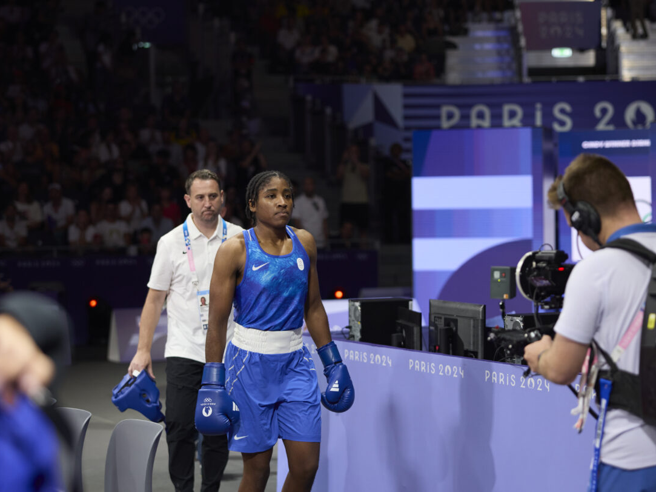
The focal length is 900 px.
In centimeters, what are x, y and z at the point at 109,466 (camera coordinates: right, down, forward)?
(-97, 98, 400)

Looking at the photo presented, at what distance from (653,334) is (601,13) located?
51.5ft

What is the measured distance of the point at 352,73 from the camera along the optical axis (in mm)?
17229

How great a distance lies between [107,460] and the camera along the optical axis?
13.3ft

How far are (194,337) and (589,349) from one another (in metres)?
3.05

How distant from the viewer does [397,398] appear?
503 cm

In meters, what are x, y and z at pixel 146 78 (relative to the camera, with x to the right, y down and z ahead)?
(-3.51, -3.24, 17.45)

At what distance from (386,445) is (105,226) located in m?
9.16

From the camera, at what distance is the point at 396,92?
1507cm

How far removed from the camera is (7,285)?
466 inches

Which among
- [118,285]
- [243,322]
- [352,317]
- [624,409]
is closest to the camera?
[624,409]

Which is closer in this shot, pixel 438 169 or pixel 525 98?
pixel 438 169

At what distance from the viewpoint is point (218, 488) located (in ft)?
18.3

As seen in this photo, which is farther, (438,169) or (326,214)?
(326,214)

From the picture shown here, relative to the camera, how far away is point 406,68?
17307mm

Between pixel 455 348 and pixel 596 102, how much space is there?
10192 mm

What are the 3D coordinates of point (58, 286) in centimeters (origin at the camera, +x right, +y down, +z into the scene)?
(-374, 56, 1254)

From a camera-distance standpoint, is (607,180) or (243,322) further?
(243,322)

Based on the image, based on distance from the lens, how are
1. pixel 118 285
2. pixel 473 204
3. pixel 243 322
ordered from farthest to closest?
pixel 118 285 > pixel 473 204 > pixel 243 322

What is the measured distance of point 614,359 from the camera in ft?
8.97

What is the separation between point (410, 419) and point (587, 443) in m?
1.21

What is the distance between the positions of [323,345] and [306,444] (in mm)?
562

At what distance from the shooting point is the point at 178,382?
214 inches
